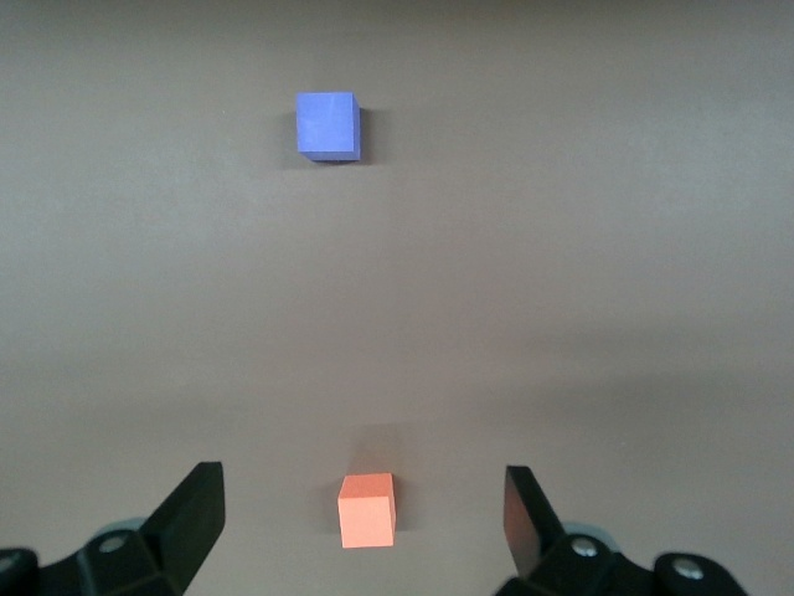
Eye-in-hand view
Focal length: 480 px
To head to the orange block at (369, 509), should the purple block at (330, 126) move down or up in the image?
down
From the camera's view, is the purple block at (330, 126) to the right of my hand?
no
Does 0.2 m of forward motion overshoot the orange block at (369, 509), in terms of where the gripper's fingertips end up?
no
